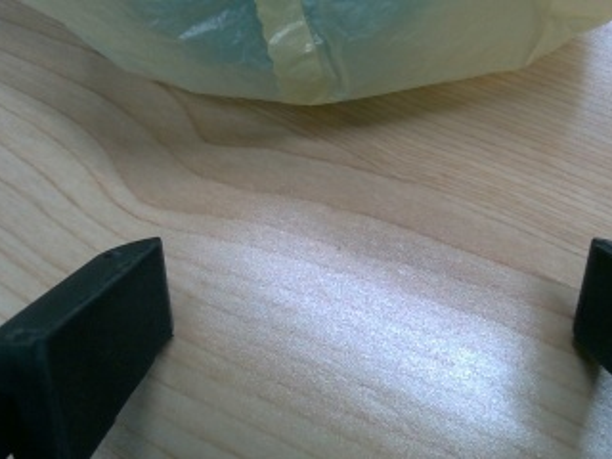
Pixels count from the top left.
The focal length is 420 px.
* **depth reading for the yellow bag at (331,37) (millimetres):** 103
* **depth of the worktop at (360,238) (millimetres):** 110
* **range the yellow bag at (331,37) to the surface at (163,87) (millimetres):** 63
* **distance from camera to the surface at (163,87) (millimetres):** 137
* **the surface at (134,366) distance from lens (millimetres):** 77
